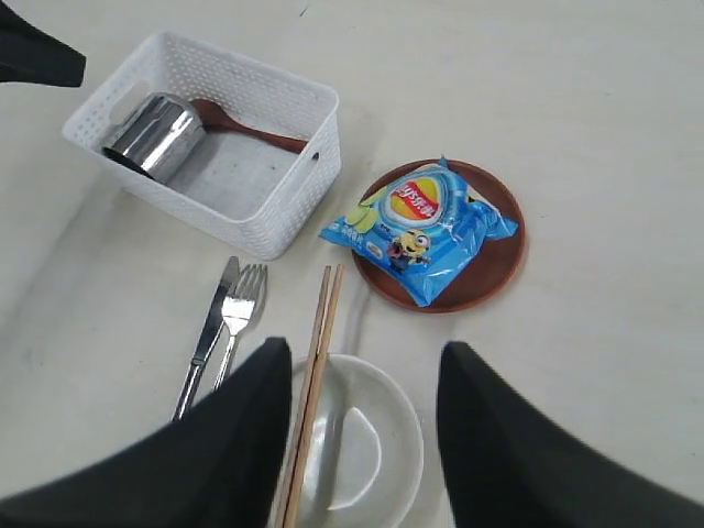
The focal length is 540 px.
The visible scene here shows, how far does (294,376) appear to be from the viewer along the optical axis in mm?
395

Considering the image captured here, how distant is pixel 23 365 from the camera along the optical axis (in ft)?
1.568

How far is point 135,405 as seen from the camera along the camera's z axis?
17.57 inches

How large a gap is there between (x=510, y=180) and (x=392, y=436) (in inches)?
9.92

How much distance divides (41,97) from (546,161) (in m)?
0.561

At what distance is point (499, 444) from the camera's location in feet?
0.252

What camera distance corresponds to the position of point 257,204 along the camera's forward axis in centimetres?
52.5

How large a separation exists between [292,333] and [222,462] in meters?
0.395

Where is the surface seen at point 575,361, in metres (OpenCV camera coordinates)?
(0.172, 0.091, 0.418)

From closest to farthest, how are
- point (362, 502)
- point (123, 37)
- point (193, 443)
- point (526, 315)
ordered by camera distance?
point (193, 443)
point (362, 502)
point (526, 315)
point (123, 37)

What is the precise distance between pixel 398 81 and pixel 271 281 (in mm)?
253

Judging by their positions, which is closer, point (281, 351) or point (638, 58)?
point (281, 351)

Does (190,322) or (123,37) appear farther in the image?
(123,37)

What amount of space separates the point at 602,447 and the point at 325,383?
0.203 m

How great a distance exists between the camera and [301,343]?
452 mm

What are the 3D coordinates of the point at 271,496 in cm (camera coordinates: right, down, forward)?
(-1.5, 4.8, 10.3)

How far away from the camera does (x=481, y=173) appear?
1.599 feet

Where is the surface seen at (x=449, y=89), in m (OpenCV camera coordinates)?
(0.101, -0.157, 0.558)

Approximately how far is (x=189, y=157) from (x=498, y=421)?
1.728ft

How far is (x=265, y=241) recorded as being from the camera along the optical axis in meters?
0.457

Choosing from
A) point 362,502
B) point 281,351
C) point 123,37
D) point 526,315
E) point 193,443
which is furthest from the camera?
point 123,37

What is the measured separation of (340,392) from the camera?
1.354 feet

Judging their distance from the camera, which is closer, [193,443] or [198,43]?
[193,443]
